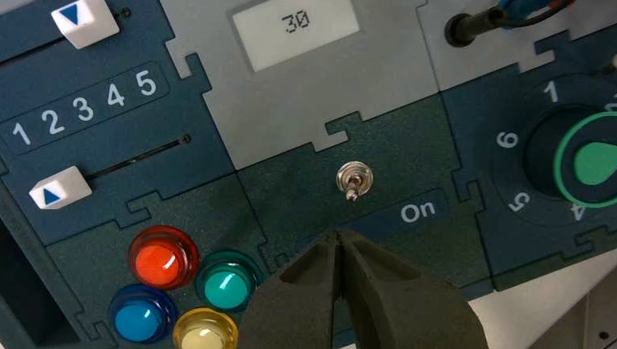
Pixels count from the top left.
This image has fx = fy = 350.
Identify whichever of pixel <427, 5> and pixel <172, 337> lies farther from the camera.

Pixel <172, 337>.

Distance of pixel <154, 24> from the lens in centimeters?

14 cm.

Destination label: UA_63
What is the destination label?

The destination label is UA_63.

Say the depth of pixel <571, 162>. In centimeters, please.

14 cm.

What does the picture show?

A dark gripper is over a control panel of interlocking tiles with sliders, coloured buttons, a toggle switch, a dial and a small display.

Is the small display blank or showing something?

The display is showing the number 30.

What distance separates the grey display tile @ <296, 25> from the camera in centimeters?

15 cm.

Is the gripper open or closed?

The gripper is closed.

